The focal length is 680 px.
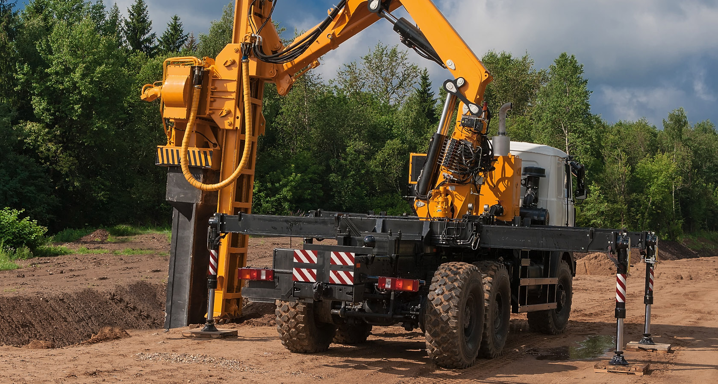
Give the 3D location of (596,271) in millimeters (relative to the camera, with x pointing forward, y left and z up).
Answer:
(26406, -9285, -3101)

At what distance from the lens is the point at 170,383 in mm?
7082

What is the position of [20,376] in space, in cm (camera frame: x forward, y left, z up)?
(716, 359, -196)

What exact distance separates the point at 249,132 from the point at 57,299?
482cm

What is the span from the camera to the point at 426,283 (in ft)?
31.3

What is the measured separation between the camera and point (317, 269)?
8.00 m

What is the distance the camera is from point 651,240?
887 cm

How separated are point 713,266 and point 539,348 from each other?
25458mm

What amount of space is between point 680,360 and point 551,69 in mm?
40318

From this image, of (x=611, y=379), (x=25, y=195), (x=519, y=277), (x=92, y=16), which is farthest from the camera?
(x=92, y=16)

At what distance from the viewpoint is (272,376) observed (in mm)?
7723

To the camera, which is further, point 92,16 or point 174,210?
point 92,16

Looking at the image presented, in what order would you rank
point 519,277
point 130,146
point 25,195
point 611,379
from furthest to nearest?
point 130,146 > point 25,195 > point 519,277 > point 611,379

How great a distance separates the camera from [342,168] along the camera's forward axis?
1642 inches

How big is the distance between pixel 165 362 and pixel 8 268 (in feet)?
37.0

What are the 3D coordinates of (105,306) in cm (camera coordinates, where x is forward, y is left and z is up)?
(1269, 476, -215)

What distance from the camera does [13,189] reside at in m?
29.8

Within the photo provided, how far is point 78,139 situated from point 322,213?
26.9 m

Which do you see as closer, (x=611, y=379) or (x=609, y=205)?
(x=611, y=379)

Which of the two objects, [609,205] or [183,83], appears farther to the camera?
[609,205]

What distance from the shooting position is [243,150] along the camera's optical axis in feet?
39.4

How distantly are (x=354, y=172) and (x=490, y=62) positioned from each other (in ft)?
92.6

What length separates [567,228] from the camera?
8.61m
